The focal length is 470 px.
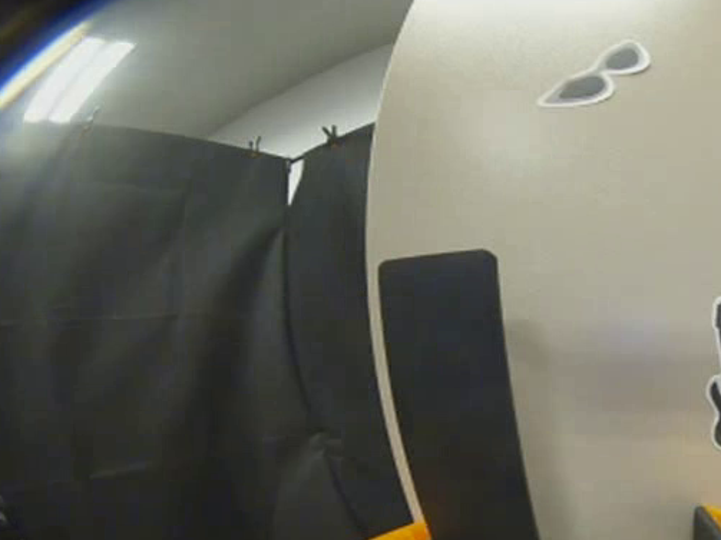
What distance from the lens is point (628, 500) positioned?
0.11m

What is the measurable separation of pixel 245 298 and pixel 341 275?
5.73 inches

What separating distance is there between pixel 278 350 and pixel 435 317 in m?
0.54

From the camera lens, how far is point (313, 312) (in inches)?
24.65

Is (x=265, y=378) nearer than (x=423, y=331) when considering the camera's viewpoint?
No

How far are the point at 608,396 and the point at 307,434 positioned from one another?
53.3 centimetres

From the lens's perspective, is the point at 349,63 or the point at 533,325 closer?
the point at 533,325

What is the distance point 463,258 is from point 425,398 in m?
0.04

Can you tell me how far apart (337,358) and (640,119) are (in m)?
0.51

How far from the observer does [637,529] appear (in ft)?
0.36

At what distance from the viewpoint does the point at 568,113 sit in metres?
0.15

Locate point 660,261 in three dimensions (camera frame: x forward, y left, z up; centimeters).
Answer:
(12.5, -9.6, 0.6)

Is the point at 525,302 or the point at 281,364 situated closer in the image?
the point at 525,302

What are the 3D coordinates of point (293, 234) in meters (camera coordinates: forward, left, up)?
(0.680, 0.104, 0.061)

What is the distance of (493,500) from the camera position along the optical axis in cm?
10.8

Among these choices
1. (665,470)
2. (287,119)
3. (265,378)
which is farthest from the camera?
(287,119)

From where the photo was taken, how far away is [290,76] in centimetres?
150.5

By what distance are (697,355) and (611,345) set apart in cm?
2.9

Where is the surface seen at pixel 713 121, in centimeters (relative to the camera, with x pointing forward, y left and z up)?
(12.4, -11.8, 7.1)

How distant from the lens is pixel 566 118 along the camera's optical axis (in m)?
0.15

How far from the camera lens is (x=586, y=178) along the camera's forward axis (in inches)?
5.72

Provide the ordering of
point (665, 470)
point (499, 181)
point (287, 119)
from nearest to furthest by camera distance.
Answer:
point (665, 470) → point (499, 181) → point (287, 119)

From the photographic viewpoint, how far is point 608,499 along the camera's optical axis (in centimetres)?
11.8
